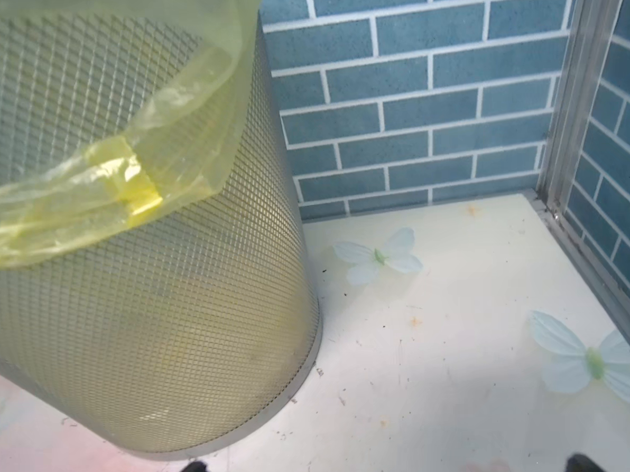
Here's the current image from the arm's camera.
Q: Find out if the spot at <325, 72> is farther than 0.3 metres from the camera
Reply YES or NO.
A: YES.
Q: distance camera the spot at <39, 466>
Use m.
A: 0.327
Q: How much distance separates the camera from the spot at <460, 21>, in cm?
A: 39.8
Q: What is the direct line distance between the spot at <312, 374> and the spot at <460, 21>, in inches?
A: 15.3
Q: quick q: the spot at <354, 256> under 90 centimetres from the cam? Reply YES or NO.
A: YES.
